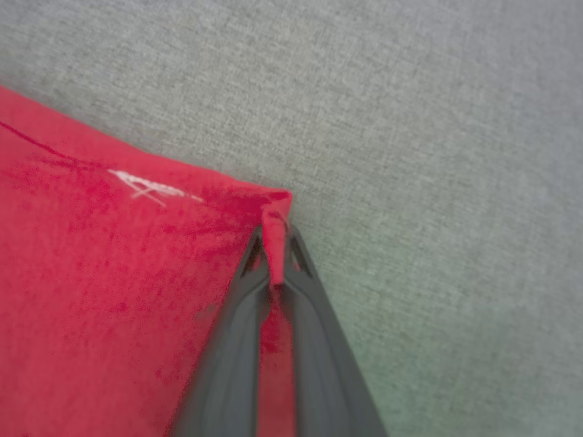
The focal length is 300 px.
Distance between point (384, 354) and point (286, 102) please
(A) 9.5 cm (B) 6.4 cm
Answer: A
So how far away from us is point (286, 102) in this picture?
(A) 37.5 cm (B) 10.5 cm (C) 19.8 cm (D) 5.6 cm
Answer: B
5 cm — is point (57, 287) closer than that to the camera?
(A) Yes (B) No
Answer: B
